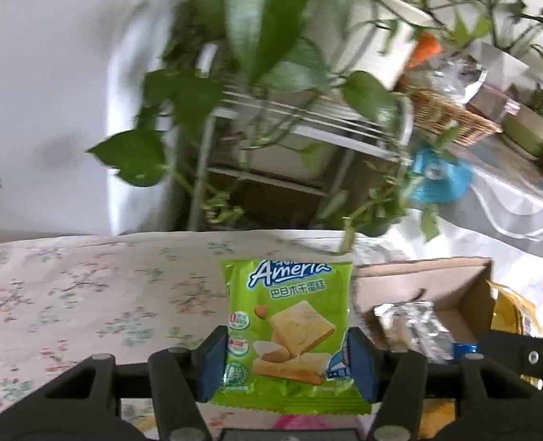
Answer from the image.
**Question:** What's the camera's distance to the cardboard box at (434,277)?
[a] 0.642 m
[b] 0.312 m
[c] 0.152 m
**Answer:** [b] 0.312 m

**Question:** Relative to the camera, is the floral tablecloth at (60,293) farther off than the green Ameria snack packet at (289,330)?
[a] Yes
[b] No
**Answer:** [a] Yes

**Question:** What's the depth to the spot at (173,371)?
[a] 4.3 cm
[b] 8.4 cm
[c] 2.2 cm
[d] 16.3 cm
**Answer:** [b] 8.4 cm

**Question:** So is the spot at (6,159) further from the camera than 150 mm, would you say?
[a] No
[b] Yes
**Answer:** [b] Yes

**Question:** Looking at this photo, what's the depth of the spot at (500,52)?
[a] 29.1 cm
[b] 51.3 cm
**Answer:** [b] 51.3 cm

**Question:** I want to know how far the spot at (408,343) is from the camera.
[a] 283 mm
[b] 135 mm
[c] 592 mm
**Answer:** [a] 283 mm

